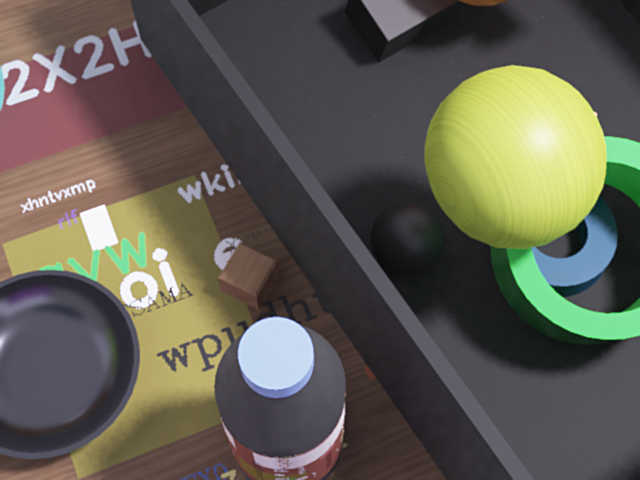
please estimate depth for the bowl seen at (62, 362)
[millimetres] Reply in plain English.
The camera sees the bowl seen at (62, 362) at a depth of 635 mm.
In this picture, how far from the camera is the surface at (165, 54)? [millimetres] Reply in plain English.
The surface at (165, 54) sits 671 mm from the camera.
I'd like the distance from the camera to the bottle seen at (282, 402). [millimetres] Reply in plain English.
The camera depth at the bottle seen at (282, 402) is 494 mm.
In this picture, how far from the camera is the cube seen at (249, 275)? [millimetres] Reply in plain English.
The cube seen at (249, 275) sits 633 mm from the camera.
